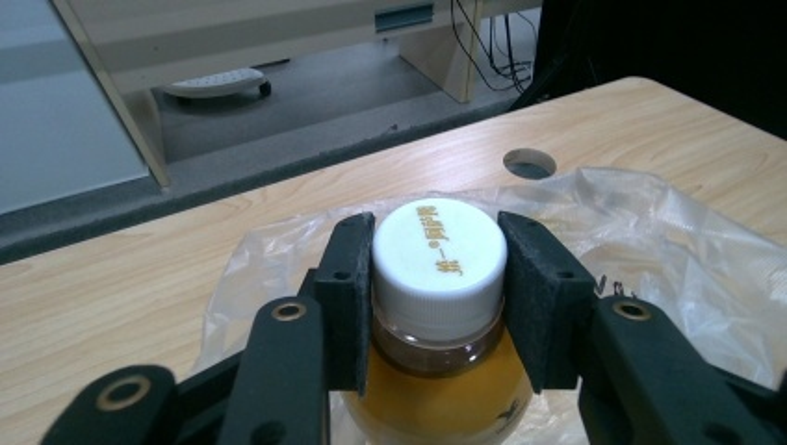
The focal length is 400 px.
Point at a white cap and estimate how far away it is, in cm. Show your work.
Position in the image: (438, 245)
Edges: (375, 269), (503, 269)
Size in pixels = 503 - 375 = 128 px
Actual size ≈ 2.5 cm
Distance = focal length × actual size / size in pixels = 400 × 2.5 / 128 = 7.8 cm
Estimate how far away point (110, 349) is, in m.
0.257
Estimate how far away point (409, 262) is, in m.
0.080
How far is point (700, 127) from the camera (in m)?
0.423
